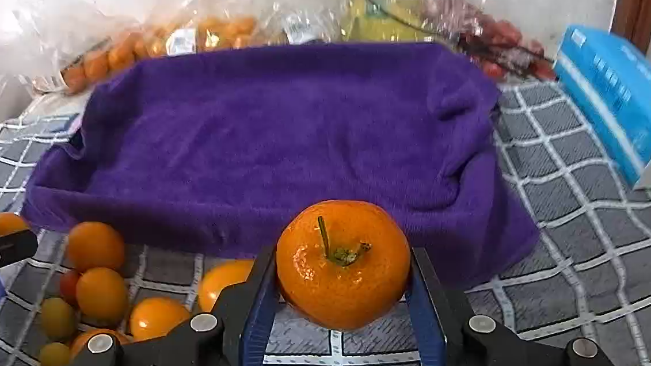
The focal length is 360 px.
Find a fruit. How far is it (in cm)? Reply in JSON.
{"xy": [343, 253], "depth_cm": 9.1}
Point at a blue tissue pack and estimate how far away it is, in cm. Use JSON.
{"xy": [635, 115], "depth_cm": 19.3}
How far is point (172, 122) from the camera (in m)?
0.301
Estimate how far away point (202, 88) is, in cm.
33.6
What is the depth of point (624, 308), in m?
0.138
